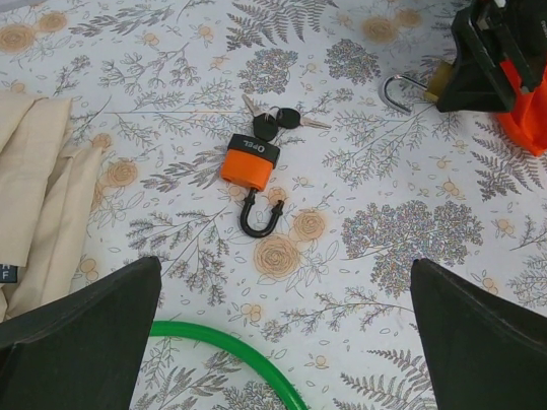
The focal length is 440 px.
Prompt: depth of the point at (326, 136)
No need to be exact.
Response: Roughly 43 centimetres.

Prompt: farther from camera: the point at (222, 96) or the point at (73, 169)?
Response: The point at (222, 96).

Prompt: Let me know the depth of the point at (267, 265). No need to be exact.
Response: Roughly 37 centimetres.

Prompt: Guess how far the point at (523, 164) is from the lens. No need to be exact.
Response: Roughly 42 centimetres.

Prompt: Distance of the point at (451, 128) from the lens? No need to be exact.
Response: Roughly 44 centimetres.

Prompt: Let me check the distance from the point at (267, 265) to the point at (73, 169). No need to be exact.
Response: Roughly 18 centimetres.

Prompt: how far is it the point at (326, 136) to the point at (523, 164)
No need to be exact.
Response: Roughly 20 centimetres.

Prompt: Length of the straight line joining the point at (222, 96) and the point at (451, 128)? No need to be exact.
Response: Roughly 23 centimetres.

